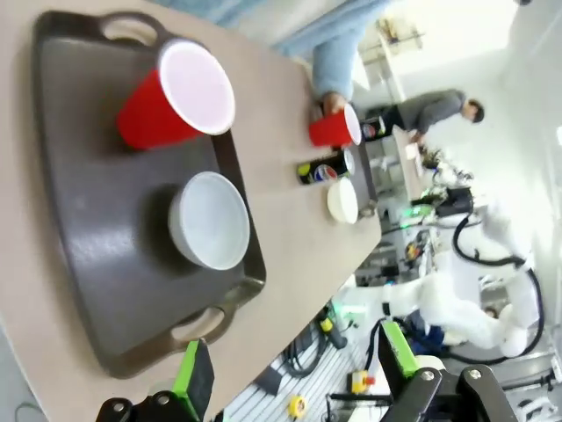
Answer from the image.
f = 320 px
Say the depth of the point at (435, 25). [centimeters] A rough figure will do. Spell it out. three hundred forty-three centimetres
How far off is the point at (238, 158) from whoever took this picture (centimeters)? A rough figure will do. Spell it out. fifty-one centimetres
What's the as-the-crow-flies distance from the point at (97, 209) to the point at (466, 310) (centimeters)? A rough figure will do. Spell it out. one hundred four centimetres
Camera distance of the point at (97, 209) (centimeters)? A rough figure will do. Spell it out. twenty-eight centimetres
